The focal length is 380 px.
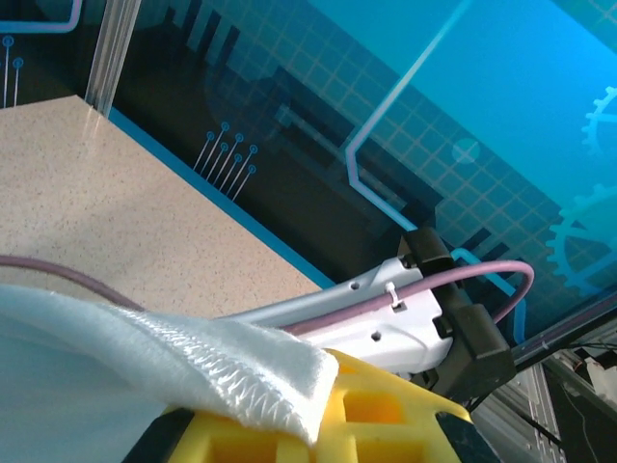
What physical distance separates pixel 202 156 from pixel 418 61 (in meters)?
0.467

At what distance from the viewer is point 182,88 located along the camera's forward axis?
0.744 m

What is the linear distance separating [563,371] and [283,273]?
3.013ft

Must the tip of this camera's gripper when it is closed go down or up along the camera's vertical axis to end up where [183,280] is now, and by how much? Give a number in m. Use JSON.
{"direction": "down", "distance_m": 0.046}

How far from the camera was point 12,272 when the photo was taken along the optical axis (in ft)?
1.570

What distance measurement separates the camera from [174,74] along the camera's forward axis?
73.6 cm

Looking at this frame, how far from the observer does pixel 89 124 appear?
28.76 inches

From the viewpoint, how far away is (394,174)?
0.674 m

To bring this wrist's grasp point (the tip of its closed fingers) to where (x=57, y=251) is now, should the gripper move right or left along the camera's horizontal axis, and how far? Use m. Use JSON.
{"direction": "left", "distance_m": 0.359}

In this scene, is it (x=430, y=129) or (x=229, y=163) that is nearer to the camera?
(x=430, y=129)

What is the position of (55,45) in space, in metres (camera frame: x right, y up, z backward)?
(-0.442, 0.323, -0.649)

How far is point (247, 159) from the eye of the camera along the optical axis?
0.767 meters

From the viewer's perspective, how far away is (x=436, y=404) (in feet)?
0.213

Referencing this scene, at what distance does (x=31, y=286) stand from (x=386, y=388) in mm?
556

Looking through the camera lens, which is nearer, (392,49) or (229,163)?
(392,49)

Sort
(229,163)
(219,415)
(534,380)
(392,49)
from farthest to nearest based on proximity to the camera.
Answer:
(534,380) > (229,163) > (392,49) > (219,415)

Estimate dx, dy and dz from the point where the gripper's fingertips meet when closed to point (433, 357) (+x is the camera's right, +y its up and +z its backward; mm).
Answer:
(72, -40, -127)

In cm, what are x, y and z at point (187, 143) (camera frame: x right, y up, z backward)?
(-25.8, 18.7, -80.0)

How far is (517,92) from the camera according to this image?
55.2 centimetres

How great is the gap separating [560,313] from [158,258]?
72.3 cm

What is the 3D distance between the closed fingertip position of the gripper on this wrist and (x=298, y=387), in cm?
2.3

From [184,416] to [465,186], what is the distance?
25.85 inches

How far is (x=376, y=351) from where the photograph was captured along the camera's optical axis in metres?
0.211

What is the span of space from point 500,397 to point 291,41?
2.902 ft

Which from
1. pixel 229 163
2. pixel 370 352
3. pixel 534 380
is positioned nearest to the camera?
pixel 370 352

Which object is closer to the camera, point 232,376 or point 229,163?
point 232,376

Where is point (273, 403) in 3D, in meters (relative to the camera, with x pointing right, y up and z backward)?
(-0.006, -0.029, -0.062)
